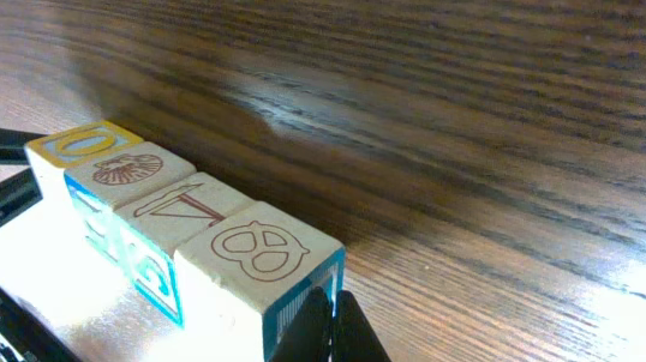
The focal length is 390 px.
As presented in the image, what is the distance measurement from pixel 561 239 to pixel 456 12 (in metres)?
0.049

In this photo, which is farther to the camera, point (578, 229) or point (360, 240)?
point (360, 240)

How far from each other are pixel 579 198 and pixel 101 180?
123 millimetres

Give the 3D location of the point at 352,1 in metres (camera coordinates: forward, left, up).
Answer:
(0.080, -0.006, 0.038)

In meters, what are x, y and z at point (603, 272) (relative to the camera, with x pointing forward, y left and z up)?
(0.075, -0.054, -0.018)

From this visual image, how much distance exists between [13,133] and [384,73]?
0.143 m

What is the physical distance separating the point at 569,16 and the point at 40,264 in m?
0.398

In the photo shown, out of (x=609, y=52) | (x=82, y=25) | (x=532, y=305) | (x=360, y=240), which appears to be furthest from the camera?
(x=82, y=25)

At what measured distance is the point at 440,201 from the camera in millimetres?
89

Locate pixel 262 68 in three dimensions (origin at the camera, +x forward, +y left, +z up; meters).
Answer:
(0.102, 0.016, 0.030)

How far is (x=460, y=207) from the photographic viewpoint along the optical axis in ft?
0.283

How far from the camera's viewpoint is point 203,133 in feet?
0.419

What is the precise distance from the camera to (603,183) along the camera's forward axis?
0.068m

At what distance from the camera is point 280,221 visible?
0.344 ft

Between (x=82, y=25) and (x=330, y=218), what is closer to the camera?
(x=330, y=218)

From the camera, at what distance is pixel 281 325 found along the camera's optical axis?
0.087 meters

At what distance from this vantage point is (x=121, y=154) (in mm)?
132

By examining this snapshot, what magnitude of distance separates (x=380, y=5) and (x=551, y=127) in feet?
0.132

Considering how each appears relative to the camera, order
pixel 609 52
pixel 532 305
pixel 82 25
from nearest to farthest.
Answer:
pixel 609 52, pixel 532 305, pixel 82 25

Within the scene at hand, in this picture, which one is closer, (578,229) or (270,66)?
(578,229)

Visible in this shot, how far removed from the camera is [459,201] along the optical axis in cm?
8.6

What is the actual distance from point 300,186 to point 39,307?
43.4 centimetres

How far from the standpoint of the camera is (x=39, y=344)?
0.431 meters
